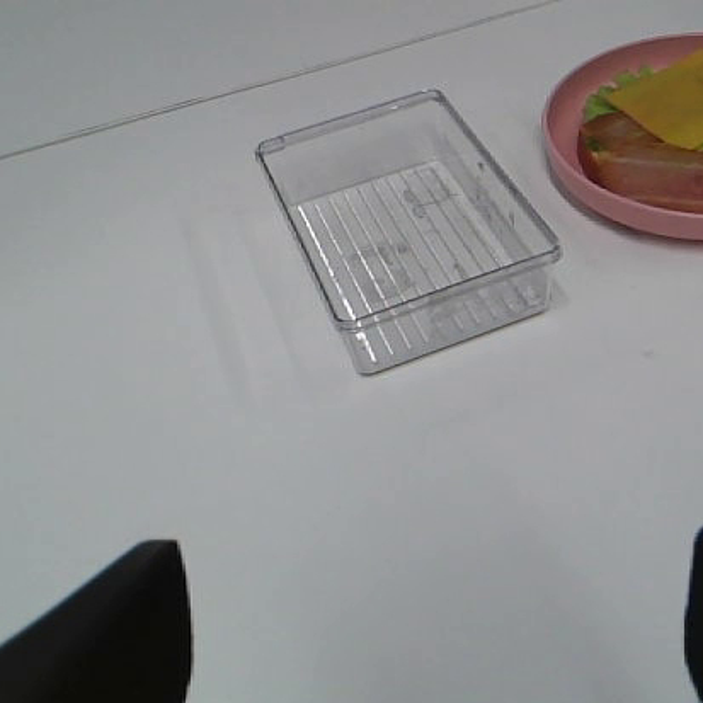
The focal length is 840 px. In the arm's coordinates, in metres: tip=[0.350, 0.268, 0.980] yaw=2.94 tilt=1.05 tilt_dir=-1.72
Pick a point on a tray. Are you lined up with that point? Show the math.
Tray: at (407, 254)
Where the gripper would land, going straight down: below the picture
Offset right in the picture: about -0.033 m
Offset up in the picture: about 0.348 m
Picture right, in the arm's axes = (cos(yaw), sin(yaw)) = (cos(2.94), sin(2.94)) = (-0.980, 0.200)
Picture up, in the arm's axes = (-sin(yaw), cos(yaw)) = (-0.200, -0.980)
Move = offset right * picture right + offset up * picture up = -0.033 * (-0.980, 0.200) + 0.348 * (-0.200, -0.980) = (-0.037, -0.348) m
Goal = tip + move = (0.350, 0.268) + (-0.037, -0.348) = (0.313, -0.080) m
Length of the move = sqrt((-0.037)^2 + (-0.348)^2) = 0.350 m
Lined up (within 0.02 m)? 0.350 >= 0.02, so no
